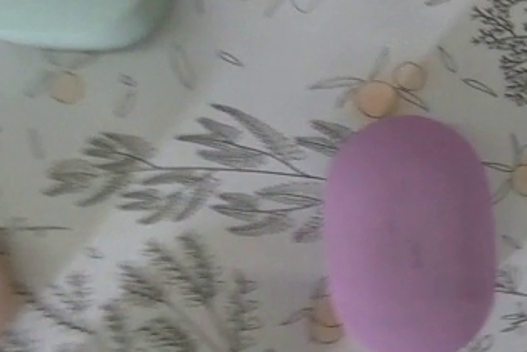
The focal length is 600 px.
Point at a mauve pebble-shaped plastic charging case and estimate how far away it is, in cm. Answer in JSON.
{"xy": [409, 239], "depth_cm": 14.0}
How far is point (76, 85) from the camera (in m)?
0.173
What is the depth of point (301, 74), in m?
0.170
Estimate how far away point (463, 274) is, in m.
0.140
